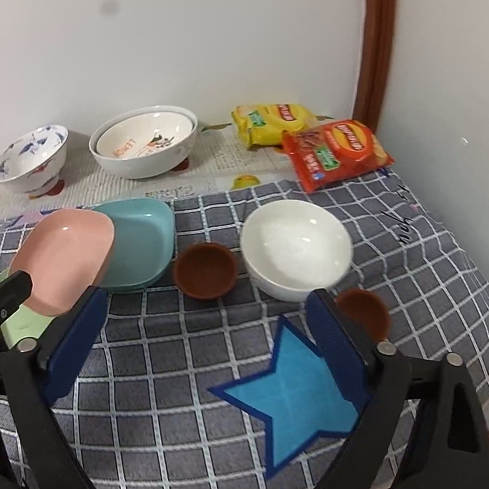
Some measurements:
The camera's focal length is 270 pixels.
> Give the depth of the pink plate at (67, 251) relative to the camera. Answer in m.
approximately 0.312 m
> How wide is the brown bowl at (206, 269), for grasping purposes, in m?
approximately 0.070 m
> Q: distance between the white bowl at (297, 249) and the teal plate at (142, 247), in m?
approximately 0.196 m
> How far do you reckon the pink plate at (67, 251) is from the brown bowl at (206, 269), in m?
approximately 0.178 m
